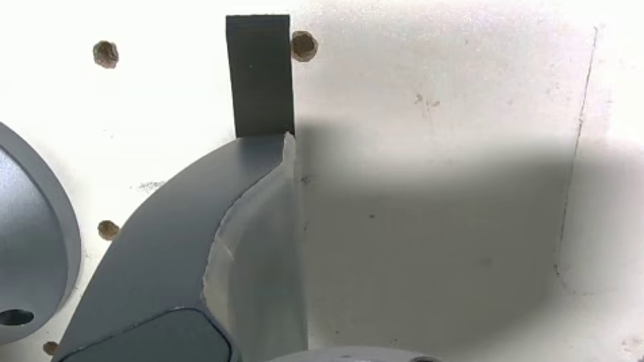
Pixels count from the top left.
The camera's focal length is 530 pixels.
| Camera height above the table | 16.8 centimeters. |
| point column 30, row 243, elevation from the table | 1.5 centimeters. |
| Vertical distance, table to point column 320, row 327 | 0.0 centimeters. |
